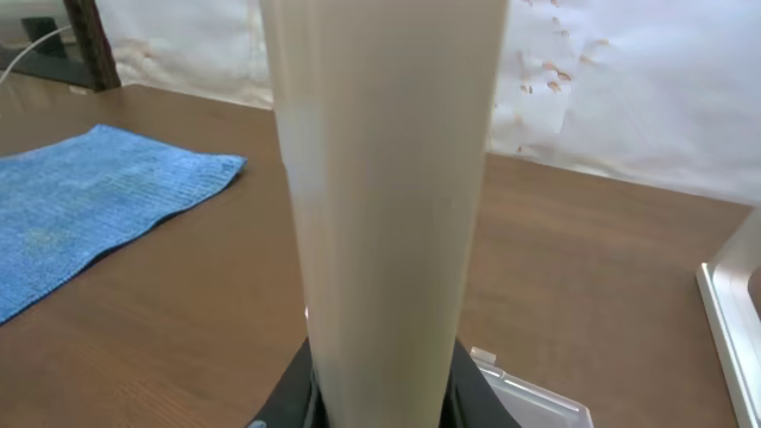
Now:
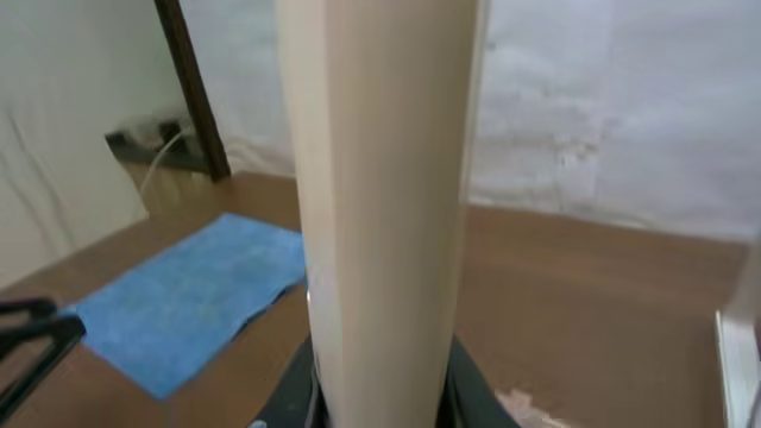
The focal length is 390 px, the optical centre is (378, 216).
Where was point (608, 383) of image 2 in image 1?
[588, 340]
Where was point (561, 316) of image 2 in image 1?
[526, 262]
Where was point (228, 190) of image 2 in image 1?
[116, 103]
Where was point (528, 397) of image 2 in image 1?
[494, 355]
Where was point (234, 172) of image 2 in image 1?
[126, 85]
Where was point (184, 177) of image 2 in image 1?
[60, 90]
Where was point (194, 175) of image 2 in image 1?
[73, 89]
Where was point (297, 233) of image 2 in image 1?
[199, 155]
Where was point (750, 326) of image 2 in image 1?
[742, 276]
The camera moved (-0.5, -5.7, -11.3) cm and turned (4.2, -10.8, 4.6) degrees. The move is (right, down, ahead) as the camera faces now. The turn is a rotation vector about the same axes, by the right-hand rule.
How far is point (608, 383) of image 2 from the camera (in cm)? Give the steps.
In image 1: (588, 340)
Lens distortion: small
Corrected for the turn = (588, 340) rotated by (-4.2, 10.8, -4.6) degrees = (716, 369)
Shift in x = 716 - 608 = 108 px
Pixels from centre = 716 - 378 = 338 px
Depth = (focal length · move right - pixels from centre · move ahead) / shift = (390 · (-0.5) - 338 · (-11.3)) / 108 = (-195 - (-3819.4)) / 108 = 3624.4 / 108 = 33.6 cm
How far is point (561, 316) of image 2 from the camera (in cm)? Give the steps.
In image 1: (526, 262)
Lens distortion: small
Corrected for the turn = (526, 262) rotated by (-4.2, 10.8, -4.6) degrees = (625, 281)
Shift in x = 625 - 561 = 64 px
Pixels from centre = 625 - 378 = 247 px
Depth = (focal length · move right - pixels from centre · move ahead) / shift = (390 · (-0.5) - 247 · (-11.3)) / 64 = (-195 - (-2791.1)) / 64 = 2596.1 / 64 = 40.6 cm
